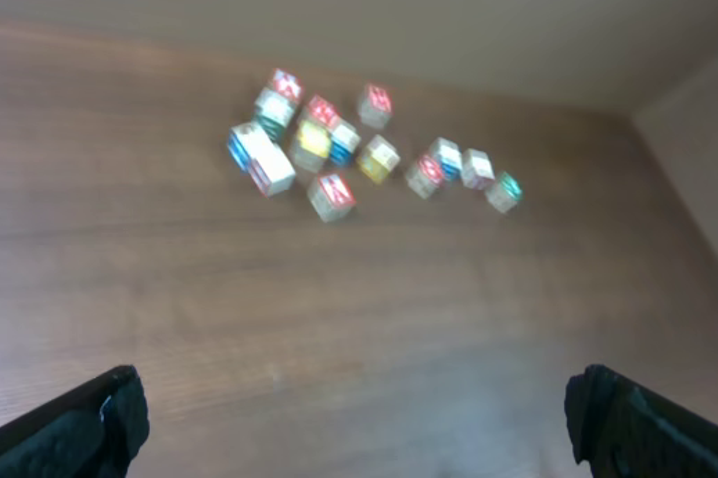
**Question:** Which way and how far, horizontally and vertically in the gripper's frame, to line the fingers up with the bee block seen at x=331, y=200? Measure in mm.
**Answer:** 32 mm to the left / 100 mm down

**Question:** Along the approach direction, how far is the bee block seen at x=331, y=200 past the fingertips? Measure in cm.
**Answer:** 34.8 cm

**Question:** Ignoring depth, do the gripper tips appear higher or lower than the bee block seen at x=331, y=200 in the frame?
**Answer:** lower

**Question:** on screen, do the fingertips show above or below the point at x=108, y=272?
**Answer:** below

